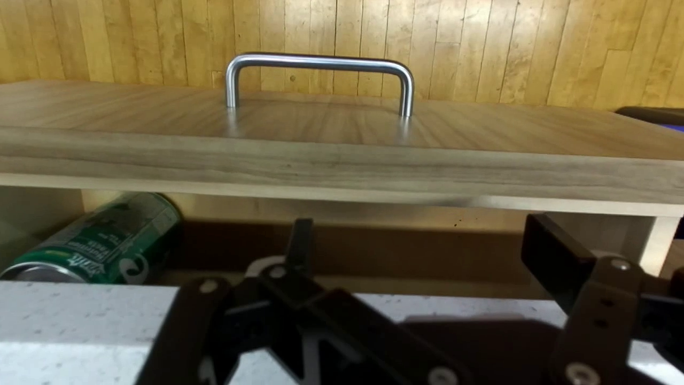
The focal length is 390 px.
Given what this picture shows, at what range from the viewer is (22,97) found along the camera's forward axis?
21.5 centimetres

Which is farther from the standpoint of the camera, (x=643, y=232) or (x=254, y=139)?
(x=643, y=232)

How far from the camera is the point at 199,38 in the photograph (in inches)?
35.31

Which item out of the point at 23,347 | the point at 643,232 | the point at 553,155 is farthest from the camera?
the point at 643,232

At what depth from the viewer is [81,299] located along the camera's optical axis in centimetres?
15.7

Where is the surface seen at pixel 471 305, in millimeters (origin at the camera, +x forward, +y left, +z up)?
(169, -55, -49)

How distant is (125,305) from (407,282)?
7.52 inches

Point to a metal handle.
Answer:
(320,61)

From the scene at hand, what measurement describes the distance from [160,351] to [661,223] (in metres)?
0.23

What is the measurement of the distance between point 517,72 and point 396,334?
98.3 cm

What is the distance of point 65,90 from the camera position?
0.801 feet

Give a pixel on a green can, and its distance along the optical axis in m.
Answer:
(107, 241), 0.207 m

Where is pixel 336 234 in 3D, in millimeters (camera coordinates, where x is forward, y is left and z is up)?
(279, 6, -30)

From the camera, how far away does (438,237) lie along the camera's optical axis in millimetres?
283

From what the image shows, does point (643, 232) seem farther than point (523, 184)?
Yes

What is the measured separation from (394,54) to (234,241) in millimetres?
751

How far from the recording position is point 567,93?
943mm

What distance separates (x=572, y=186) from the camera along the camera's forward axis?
174 mm

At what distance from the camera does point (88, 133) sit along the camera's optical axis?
6.22 inches
